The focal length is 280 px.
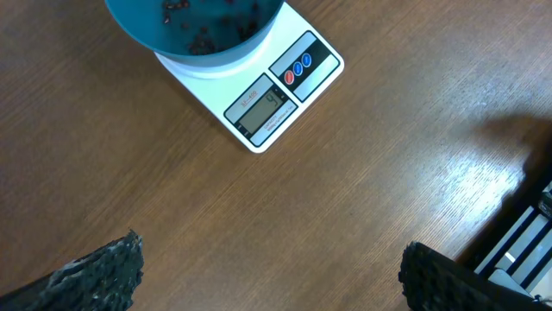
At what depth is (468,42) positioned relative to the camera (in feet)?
1.149

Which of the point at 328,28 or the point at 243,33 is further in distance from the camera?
the point at 328,28

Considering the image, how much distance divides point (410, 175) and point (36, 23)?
0.492m

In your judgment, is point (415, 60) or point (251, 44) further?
point (415, 60)

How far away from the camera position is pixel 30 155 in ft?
1.066

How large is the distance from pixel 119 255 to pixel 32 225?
13.18 inches

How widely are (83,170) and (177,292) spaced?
178 mm

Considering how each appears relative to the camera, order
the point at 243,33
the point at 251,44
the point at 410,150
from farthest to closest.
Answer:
1. the point at 410,150
2. the point at 243,33
3. the point at 251,44

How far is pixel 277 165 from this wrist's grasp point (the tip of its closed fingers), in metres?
0.235

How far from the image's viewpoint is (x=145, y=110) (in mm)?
333

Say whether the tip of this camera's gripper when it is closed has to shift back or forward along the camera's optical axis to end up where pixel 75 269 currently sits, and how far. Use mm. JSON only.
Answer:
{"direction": "back", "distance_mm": 26}

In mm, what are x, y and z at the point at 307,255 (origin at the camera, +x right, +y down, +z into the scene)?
(35, 113, 319)

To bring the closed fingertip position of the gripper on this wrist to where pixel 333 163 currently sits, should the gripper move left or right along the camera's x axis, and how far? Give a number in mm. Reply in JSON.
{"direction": "right", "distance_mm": 67}

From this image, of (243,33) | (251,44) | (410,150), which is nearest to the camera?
(251,44)

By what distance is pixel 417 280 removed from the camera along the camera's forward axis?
0.090 m

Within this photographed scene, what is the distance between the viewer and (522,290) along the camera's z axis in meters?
0.298

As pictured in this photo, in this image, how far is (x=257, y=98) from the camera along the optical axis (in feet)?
1.040

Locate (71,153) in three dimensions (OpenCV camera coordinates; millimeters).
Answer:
(-242, -3, 326)

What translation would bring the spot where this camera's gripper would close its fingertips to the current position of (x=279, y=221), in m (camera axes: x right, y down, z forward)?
(0.004, 0.041, 0.227)

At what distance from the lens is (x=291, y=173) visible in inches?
12.94

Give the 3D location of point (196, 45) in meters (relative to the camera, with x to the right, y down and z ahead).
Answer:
(-0.088, -0.120, 0.303)

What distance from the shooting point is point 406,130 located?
0.337 metres

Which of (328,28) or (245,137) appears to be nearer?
(245,137)

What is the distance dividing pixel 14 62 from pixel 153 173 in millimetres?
219

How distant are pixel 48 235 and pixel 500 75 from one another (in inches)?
22.60

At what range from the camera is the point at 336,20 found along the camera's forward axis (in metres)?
0.350

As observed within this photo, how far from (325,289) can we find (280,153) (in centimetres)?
16.3
